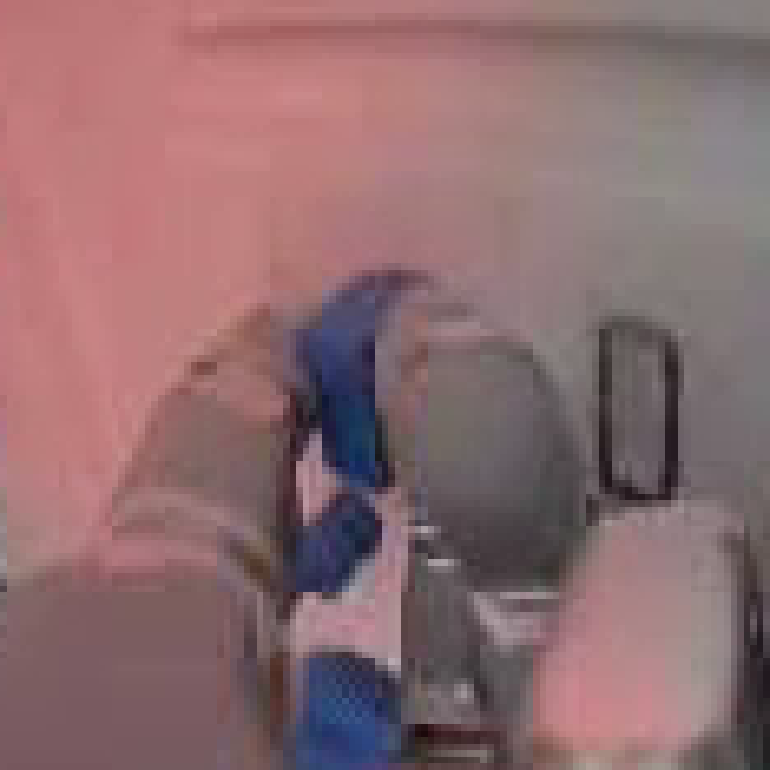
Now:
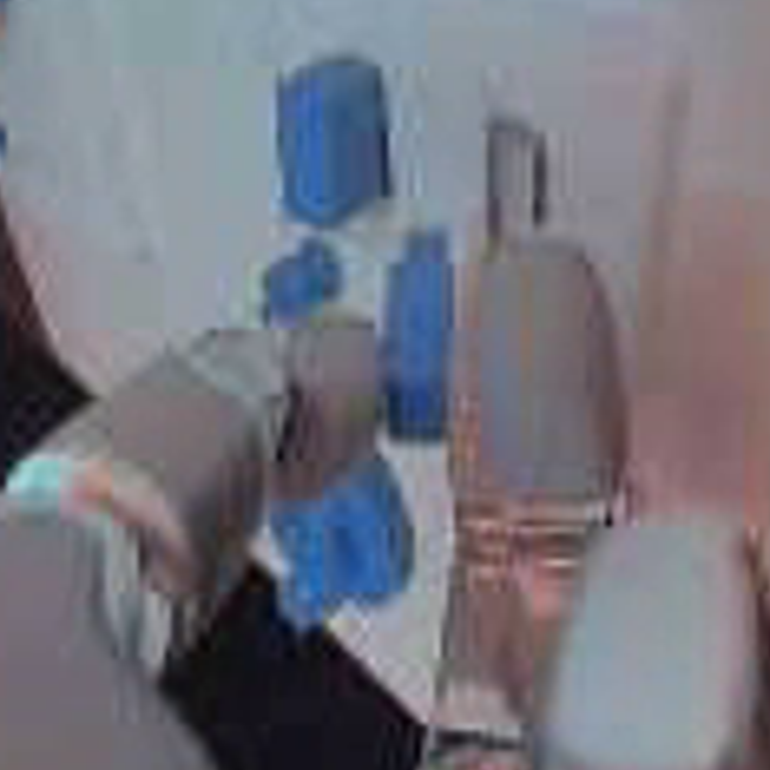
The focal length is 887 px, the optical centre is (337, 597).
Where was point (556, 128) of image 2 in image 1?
[690, 321]
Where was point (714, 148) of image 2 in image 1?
out of view
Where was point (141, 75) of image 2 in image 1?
[113, 332]
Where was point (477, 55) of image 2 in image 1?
[573, 246]
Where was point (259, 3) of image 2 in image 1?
[263, 225]
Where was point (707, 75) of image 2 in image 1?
out of view
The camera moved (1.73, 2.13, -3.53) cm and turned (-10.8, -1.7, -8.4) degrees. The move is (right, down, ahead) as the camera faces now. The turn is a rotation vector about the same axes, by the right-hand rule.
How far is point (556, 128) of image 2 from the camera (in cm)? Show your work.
In image 1: (690, 321)
Lens distortion: too large to triangulate
Depth by eye ≈ 13.3 cm
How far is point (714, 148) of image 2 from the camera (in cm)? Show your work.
In image 1: out of view, so can't triangulate
Depth by eye ≈ 11.8 cm
